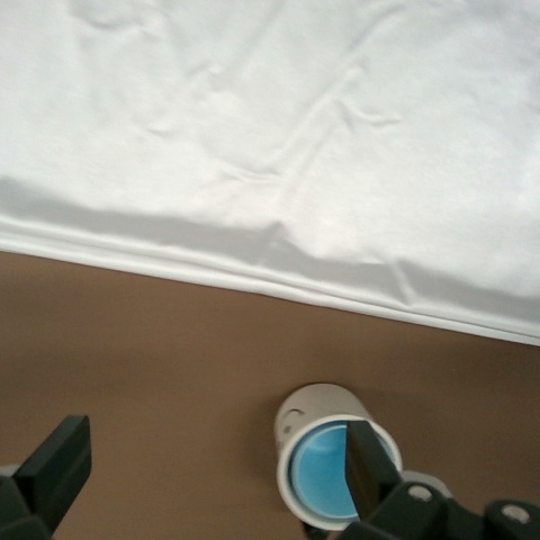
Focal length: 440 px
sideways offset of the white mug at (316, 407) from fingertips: Right 6.8 cm
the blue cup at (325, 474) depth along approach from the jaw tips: 16.3 cm
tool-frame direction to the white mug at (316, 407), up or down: Down
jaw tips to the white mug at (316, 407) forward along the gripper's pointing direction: 19.0 cm
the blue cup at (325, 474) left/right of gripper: Right
